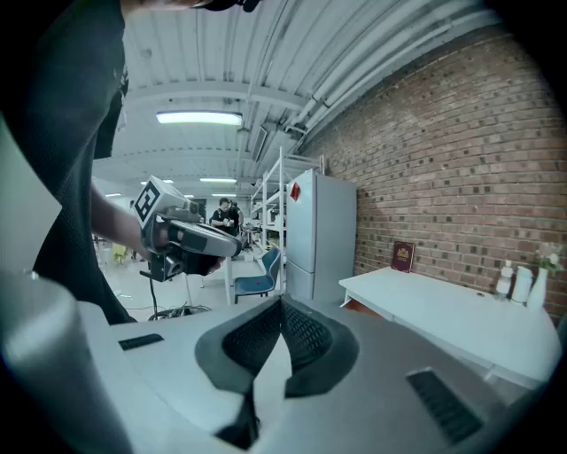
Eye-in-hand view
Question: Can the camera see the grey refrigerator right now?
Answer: Yes.

